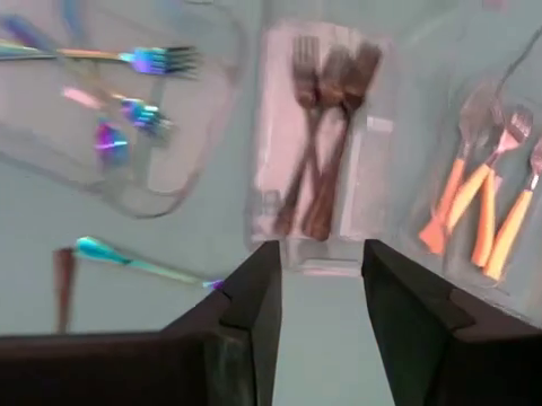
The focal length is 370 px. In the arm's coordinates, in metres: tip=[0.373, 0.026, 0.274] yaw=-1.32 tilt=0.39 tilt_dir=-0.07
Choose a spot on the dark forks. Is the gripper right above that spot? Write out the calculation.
Dark forks: at (312, 120)
Where the gripper would land: (257, 221)
Offset right in the image ~ 0.057 m
Offset up in the image ~ 0.108 m
Image right, in the arm's axes = (cos(yaw), sin(yaw)) = (cos(-1.32), sin(-1.32)) = (0.248, -0.969)
Image up, in the arm's axes = (-sin(yaw), cos(yaw)) = (0.969, 0.248)
Move = offset right * image right + offset up * image up = 0.057 * (0.248, -0.969) + 0.108 * (0.969, 0.248) = (0.119, -0.028) m
Target = tip + move = (0.373, 0.026) + (0.119, -0.028) = (0.492, -0.002) m
Distance to move = sqrt(0.119**2 + (-0.028)**2) = 0.122 m
Lined up (within 0.02 m)? 0.122 >= 0.02, so no
